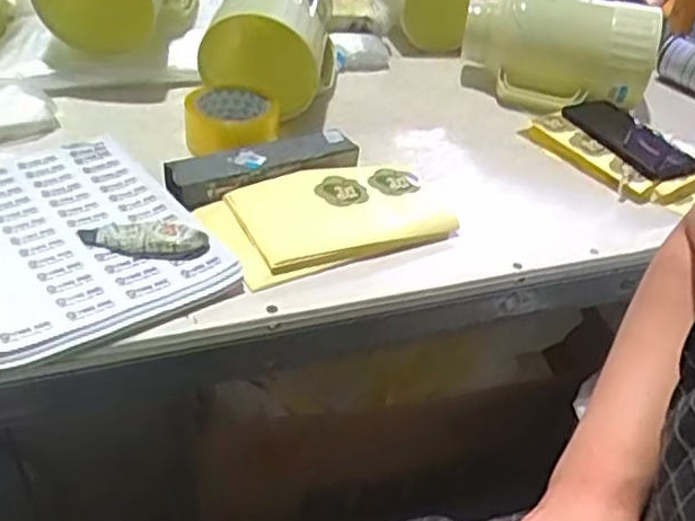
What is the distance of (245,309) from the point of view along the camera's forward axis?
2.025 feet

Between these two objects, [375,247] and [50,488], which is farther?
[50,488]

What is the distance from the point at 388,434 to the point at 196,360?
15.39 inches

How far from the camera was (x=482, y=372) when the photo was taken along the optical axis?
106.6cm

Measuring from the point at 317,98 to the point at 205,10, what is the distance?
215mm

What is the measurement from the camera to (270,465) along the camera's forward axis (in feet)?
2.980

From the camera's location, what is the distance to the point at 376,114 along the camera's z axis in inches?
36.31

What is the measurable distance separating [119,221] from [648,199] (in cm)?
55.7

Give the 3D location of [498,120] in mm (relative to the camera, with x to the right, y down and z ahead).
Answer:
(195, -182, 944)

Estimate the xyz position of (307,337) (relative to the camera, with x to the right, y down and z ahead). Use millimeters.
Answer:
(-35, 67, 642)

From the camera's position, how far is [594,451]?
0.399 metres

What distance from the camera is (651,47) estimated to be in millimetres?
924

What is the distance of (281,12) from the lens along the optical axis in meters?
0.791

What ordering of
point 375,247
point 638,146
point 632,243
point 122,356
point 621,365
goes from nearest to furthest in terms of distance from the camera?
point 621,365 < point 122,356 < point 375,247 < point 632,243 < point 638,146

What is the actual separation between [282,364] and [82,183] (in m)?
0.270

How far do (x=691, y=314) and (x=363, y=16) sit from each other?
723 mm

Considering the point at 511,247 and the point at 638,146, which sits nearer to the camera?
the point at 511,247

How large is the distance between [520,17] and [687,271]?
0.606 m

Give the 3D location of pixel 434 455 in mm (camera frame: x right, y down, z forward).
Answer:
(115, 256, 971)

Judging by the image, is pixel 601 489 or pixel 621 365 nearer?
pixel 601 489

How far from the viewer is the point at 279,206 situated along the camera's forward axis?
2.351 ft

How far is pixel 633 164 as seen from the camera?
827mm

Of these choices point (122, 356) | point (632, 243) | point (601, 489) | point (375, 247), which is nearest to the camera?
point (601, 489)
